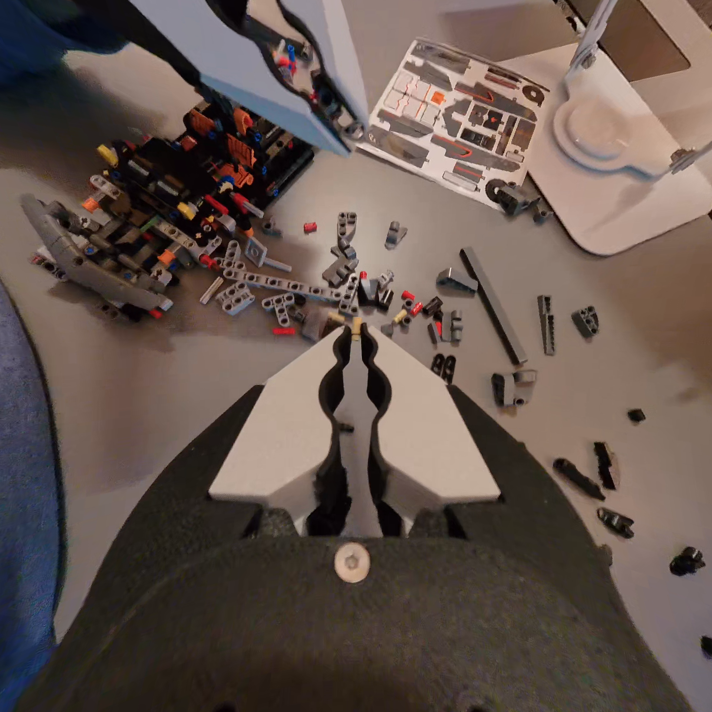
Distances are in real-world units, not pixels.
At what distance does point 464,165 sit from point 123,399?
0.329m

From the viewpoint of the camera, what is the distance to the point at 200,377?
0.205m

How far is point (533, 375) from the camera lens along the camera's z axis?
0.219m

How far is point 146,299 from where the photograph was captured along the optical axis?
0.180m

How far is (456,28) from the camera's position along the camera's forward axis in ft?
1.031

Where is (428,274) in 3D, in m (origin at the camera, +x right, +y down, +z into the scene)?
(0.059, -0.066, 0.241)

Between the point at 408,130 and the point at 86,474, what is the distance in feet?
1.188

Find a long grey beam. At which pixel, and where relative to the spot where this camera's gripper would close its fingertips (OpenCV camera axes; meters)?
[285,285], offset (-0.052, -0.037, 0.066)

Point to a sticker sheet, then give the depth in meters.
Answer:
(454, 115), 0.282 meters

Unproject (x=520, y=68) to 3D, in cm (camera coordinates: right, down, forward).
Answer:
(16.7, -29.3, 30.4)

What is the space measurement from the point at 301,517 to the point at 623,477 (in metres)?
0.254

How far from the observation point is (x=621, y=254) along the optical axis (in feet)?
0.865

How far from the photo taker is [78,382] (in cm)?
19.6

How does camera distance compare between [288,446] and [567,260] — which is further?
[567,260]

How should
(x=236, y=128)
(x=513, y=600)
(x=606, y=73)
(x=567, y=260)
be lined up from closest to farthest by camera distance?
(x=513, y=600)
(x=236, y=128)
(x=567, y=260)
(x=606, y=73)

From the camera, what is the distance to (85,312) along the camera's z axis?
0.207m

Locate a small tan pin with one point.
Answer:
(356, 329)

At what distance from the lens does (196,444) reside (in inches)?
2.93

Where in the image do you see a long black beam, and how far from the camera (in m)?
(493, 304), 0.232 m

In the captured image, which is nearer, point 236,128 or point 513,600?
point 513,600

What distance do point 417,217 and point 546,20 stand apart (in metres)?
0.310
